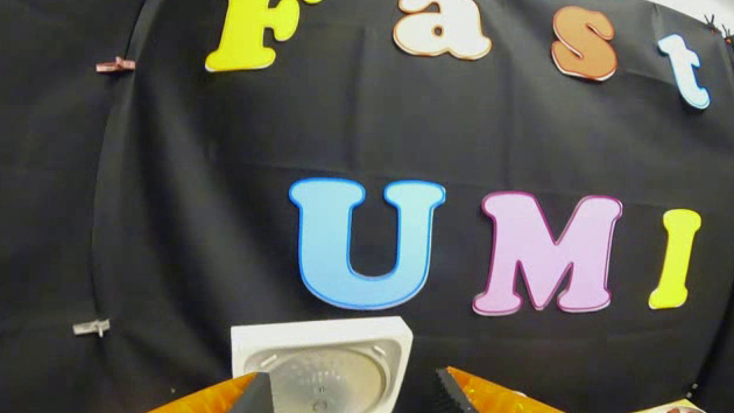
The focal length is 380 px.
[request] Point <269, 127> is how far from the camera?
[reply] Around 78.4cm.
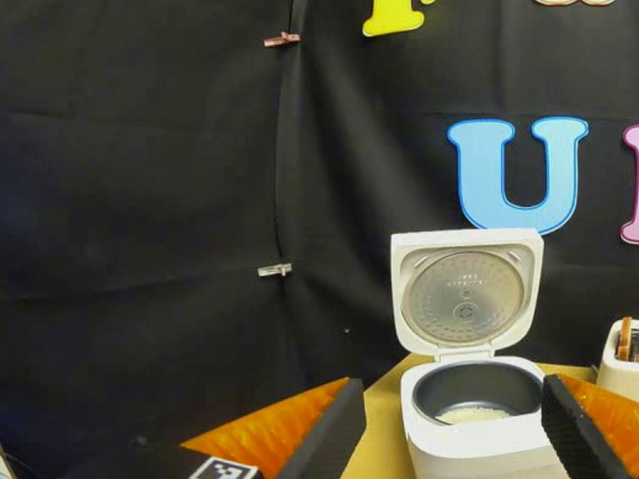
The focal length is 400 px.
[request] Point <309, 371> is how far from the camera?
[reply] Around 119.2cm.
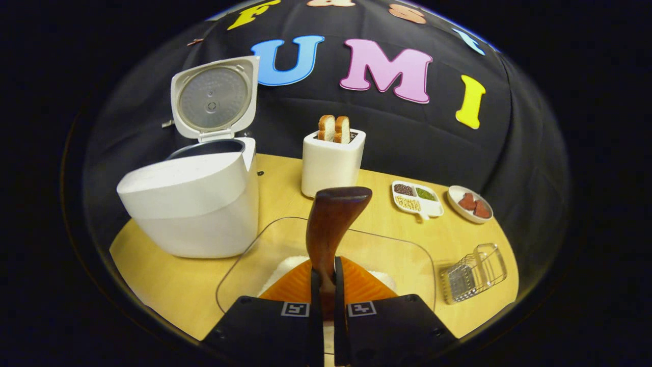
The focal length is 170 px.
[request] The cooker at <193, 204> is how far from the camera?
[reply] Around 13.1cm.
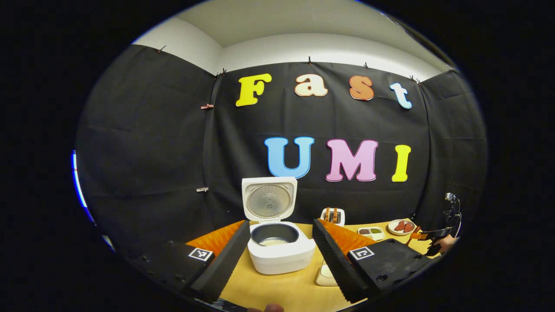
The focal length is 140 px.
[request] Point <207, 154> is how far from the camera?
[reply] Around 99.0cm.
